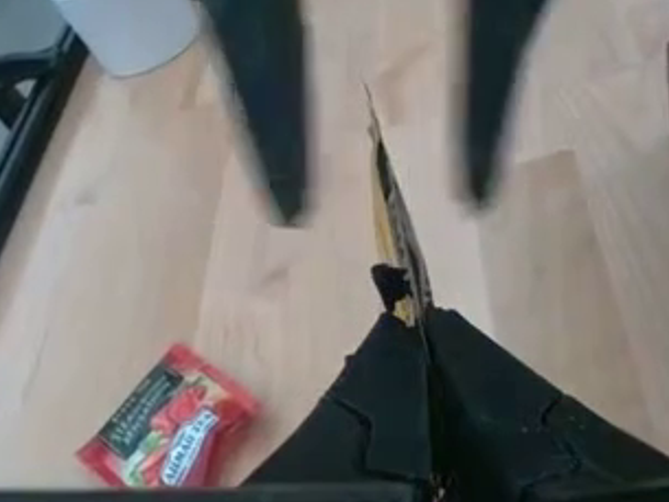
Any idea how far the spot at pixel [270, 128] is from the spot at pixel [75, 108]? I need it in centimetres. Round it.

46

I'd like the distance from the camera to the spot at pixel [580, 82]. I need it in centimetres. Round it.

35

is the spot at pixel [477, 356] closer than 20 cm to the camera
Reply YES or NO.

YES.

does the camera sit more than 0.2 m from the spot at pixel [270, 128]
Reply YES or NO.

NO.

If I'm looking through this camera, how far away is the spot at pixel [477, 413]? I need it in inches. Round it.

3

